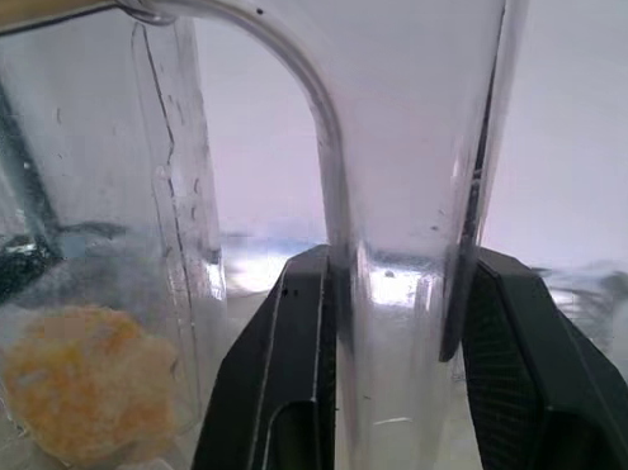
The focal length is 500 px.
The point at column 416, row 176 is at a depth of 2.9 inches.
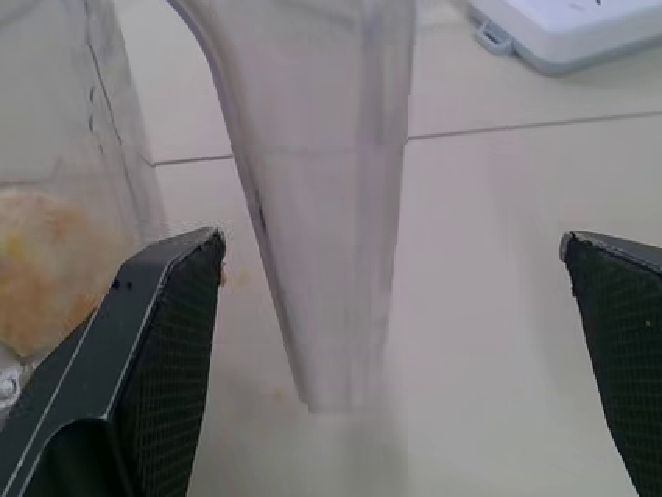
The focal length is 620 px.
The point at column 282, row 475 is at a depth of 7.0 inches.
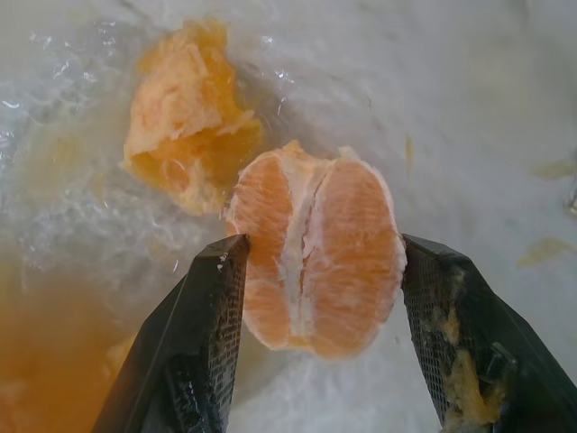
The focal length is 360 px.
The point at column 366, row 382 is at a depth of 4.6 inches.
